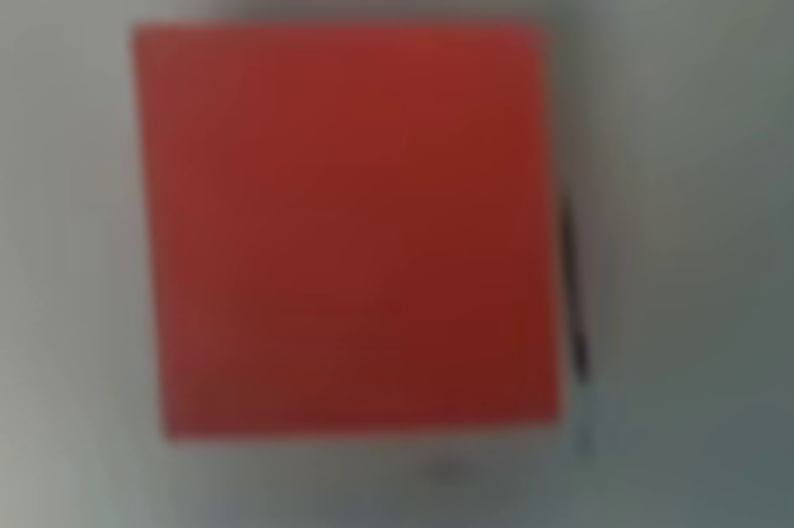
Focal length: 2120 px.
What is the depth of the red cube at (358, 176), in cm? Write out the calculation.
Actual size ≈ 4.2 cm
Edge pixels: (345, 16), (379, 434)
Size in the image = sqrt((379 - 345)^2 + (434 - 16)^2) = 419 px
Depth = focal length * actual size / size in the image = 2120 * 4.2 / 419 = 21.3 cm
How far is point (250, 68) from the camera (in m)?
0.209
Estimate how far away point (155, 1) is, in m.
0.248
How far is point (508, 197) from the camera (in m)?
0.214
